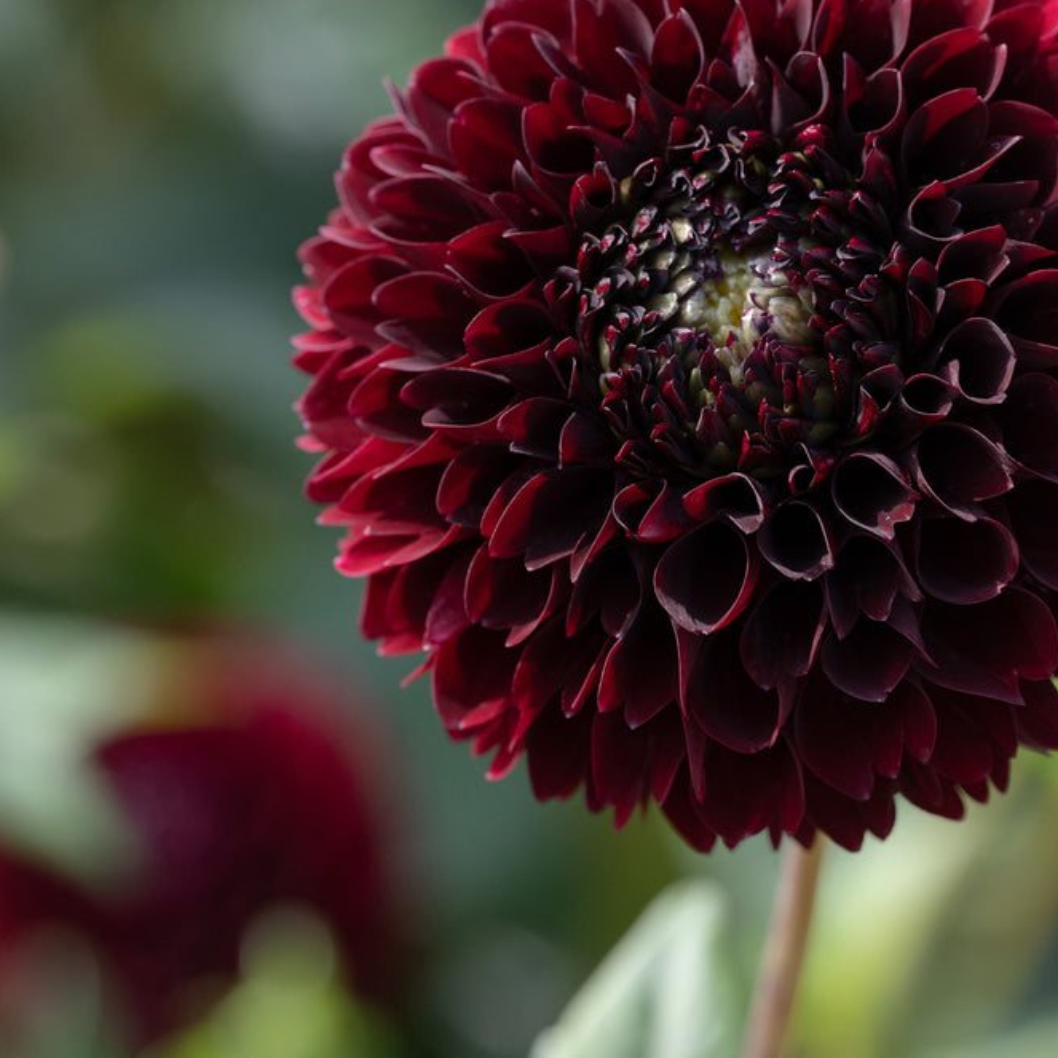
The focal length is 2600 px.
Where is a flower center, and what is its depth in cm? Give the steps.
Pixel: (726, 308)
Opposite edges: (704, 471), (746, 136)
Size in the image = sqrt((746 - 704)^2 + (471 - 136)^2) = 338 px
True size ≈ 2.9 cm
Distance = focal length * true size / size in the image = 2600 * 2.9 / 338 = 22.3 cm
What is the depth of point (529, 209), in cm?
22.4
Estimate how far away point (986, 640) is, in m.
0.21
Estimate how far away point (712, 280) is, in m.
0.23
